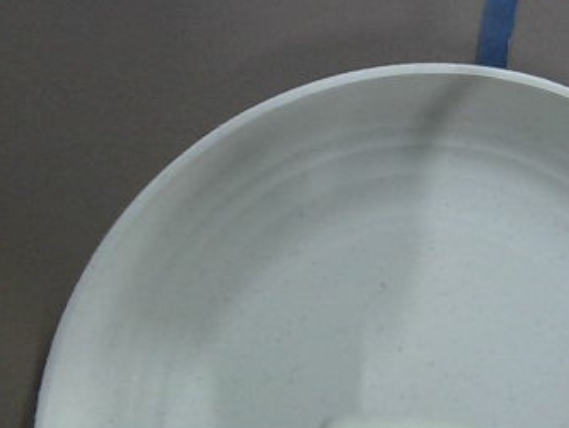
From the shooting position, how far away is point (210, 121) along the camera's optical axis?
23.5cm

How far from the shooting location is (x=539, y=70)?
0.231 m

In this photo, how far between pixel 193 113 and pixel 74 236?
5.0 centimetres

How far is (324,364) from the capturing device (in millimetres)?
228

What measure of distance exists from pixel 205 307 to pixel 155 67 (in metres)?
0.072

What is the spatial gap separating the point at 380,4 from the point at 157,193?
8.8 centimetres

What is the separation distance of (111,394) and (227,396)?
3.2cm

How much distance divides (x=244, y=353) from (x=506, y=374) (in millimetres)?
75

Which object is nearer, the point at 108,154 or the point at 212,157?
the point at 212,157

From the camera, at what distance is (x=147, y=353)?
0.223 meters

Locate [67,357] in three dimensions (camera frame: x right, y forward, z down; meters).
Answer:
(-0.055, 0.210, 0.036)

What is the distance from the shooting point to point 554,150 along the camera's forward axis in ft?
0.713

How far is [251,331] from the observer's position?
0.229 m

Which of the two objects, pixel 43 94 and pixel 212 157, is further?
pixel 43 94

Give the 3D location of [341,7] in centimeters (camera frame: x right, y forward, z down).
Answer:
(1.7, 23.4, -6.2)

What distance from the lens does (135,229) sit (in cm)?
20.9

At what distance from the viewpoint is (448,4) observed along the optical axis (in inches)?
9.16

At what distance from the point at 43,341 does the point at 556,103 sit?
15.9 centimetres

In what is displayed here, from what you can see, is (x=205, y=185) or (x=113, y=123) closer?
(x=205, y=185)

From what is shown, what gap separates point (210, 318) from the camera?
0.227 meters

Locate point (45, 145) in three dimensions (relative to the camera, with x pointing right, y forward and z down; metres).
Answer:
(-0.070, 0.237, -0.020)
